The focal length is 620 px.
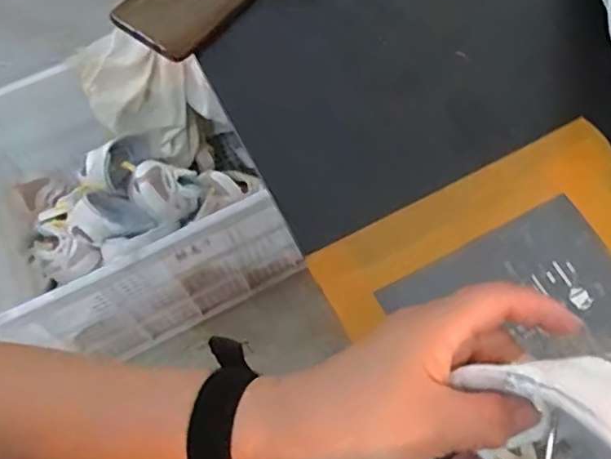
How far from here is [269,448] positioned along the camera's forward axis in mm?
284

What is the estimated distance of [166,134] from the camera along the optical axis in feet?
3.719

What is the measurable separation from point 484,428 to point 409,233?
0.144 meters

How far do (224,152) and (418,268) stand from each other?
974mm

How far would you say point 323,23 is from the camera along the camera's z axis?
513 millimetres

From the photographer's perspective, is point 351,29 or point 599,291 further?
point 351,29

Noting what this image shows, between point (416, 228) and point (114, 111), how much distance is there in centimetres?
85.3

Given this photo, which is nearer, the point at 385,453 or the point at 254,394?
the point at 385,453

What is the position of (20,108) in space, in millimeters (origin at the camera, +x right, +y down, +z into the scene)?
(-490, -212, 1120)

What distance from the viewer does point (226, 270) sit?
107.2cm

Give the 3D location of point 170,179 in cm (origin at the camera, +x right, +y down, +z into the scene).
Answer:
(-21.5, -8.3, 103.1)

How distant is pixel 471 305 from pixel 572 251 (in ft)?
0.397

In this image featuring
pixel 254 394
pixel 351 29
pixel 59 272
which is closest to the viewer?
pixel 254 394

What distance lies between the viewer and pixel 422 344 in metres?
0.289

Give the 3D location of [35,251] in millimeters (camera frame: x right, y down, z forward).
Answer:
(-456, 37, 1105)

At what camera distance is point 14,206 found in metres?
1.236

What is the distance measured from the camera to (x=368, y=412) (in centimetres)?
27.5

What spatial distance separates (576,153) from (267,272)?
2.608 feet

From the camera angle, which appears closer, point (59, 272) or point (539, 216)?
point (539, 216)

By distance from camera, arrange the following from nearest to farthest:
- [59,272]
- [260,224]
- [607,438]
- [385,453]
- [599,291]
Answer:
1. [607,438]
2. [385,453]
3. [599,291]
4. [260,224]
5. [59,272]

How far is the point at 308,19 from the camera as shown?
511 mm

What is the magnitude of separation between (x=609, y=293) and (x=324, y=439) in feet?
0.666

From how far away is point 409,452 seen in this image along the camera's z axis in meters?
0.273
